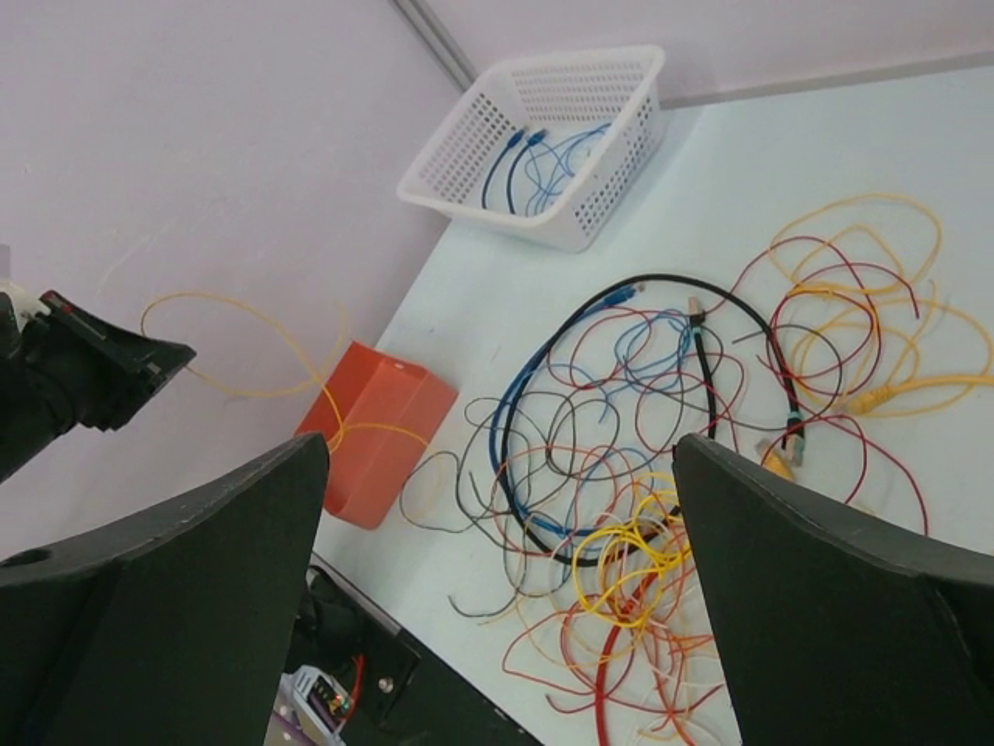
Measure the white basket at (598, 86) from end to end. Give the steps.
Real size ≈ 26.8 cm
Opposite edges: (485, 226), (609, 48)
Size in the image = √((609 − 485)² + (226 − 48)²) = 217 px
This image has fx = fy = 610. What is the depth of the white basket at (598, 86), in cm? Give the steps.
Depth = focal length × real size ÷ size in the image = 610 × 26.8 ÷ 217 = 75.3 cm
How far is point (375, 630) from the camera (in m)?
0.629
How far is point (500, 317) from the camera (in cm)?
76.3
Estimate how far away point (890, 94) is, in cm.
58.6
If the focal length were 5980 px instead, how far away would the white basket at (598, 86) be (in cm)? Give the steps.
Depth = focal length × real size ÷ size in the image = 5980 × 26.8 ÷ 217 = 738.5 cm
